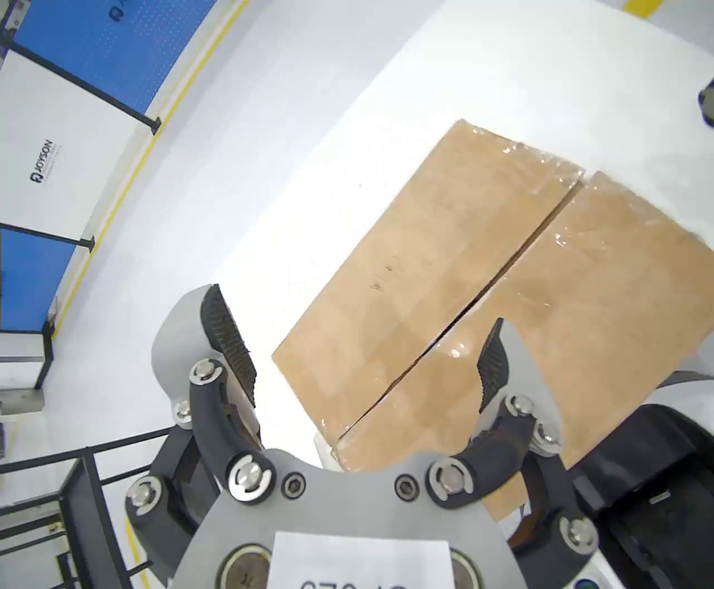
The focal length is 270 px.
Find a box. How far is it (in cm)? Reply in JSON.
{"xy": [473, 269], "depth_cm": 21.8}
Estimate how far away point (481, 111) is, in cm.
38.6
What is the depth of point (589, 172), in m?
0.31
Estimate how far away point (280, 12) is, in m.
1.63
